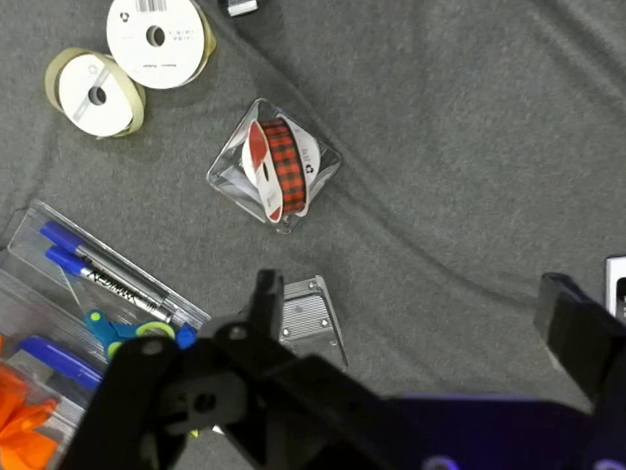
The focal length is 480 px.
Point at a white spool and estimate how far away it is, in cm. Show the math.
Pixel: (156, 27)
Endpoints: (109, 44), (205, 44)
Apparent size = 205 - 109 = 96 px
Actual size ≈ 10.0 cm
Depth = focal length · actual size / apparent size = 480 · 10.0 / 96 = 50.0 cm
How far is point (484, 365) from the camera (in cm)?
59.3
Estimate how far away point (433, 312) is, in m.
0.574
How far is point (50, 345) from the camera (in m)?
0.584
